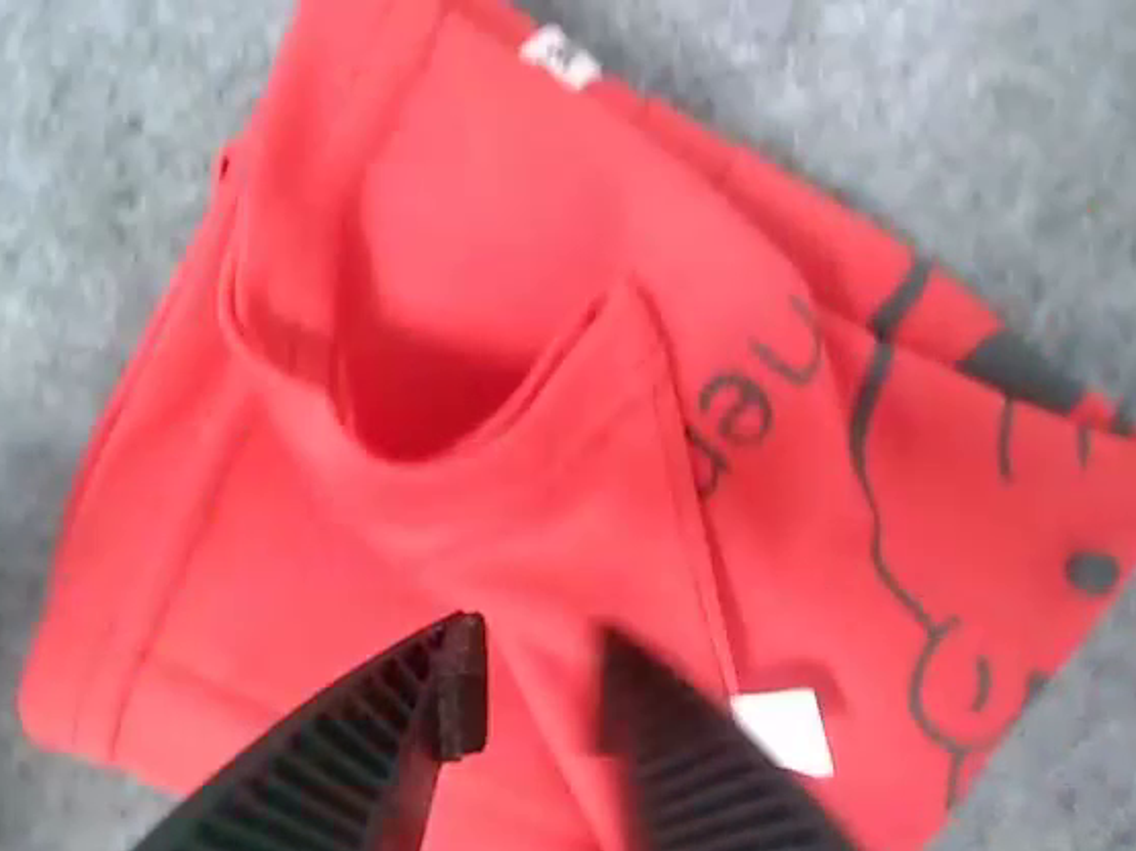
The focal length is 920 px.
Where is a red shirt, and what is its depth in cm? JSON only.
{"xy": [490, 389], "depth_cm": 16.2}
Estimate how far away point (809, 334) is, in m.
0.161
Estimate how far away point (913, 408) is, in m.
0.170
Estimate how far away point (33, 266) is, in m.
0.168
